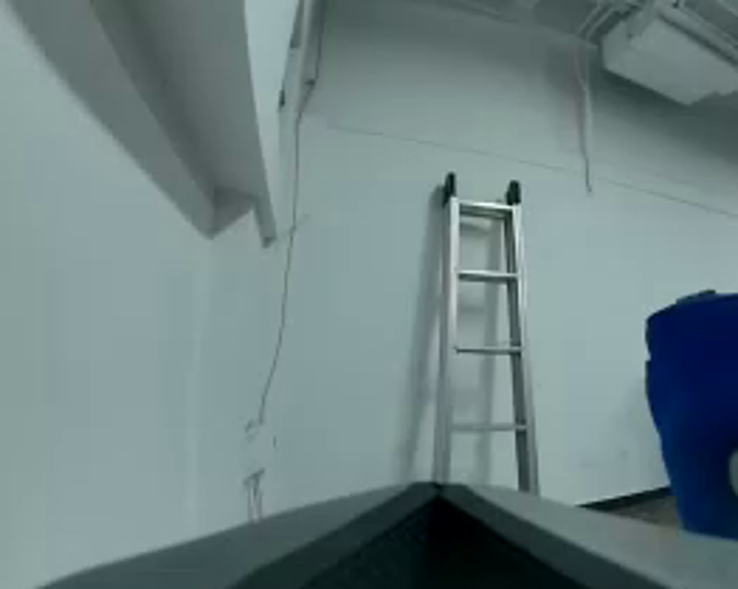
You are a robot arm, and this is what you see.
point column 708, row 26 camera range: 5.6 ft.
point column 539, row 91 camera range: 7.6 ft.
point column 342, row 176 camera range: 6.7 ft.
point column 666, row 565 camera range: 0.2 ft.
point column 395, row 469 camera range: 6.7 ft.
point column 457, row 52 camera range: 7.2 ft.
depth reading for point column 590, row 156: 7.8 ft.
point column 539, row 91–point column 395, row 469 distance: 7.6 ft.
